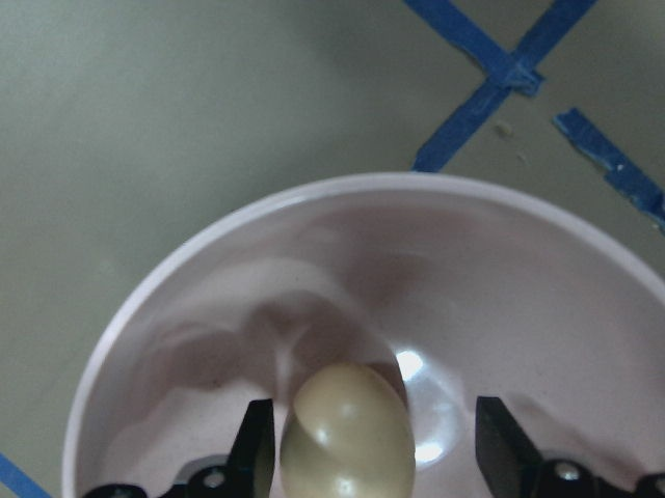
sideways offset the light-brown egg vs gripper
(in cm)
Left: 1.0cm
